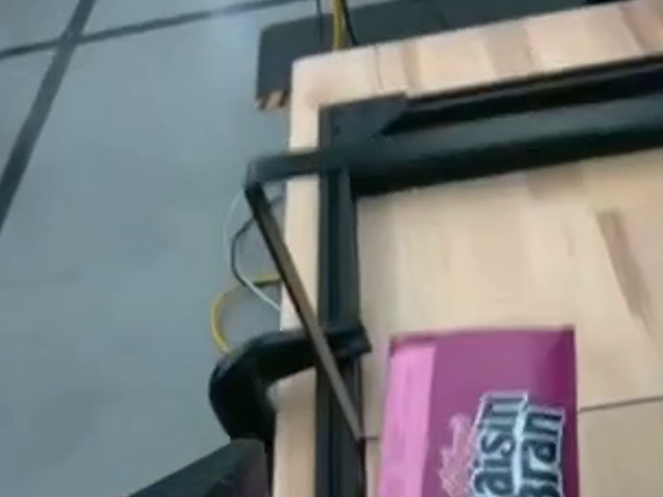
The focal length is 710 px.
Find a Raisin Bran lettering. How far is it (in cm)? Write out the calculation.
Pixel: (517, 434)
Edges: (471, 464), (559, 464)
Apparent size = 559 - 471 = 88 px
True size ≈ 1.6 cm
Depth = focal length × true size / apparent size = 710 × 1.6 / 88 = 12.9 cm
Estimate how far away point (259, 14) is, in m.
2.406
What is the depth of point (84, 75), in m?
2.339
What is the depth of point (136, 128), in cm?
209.4
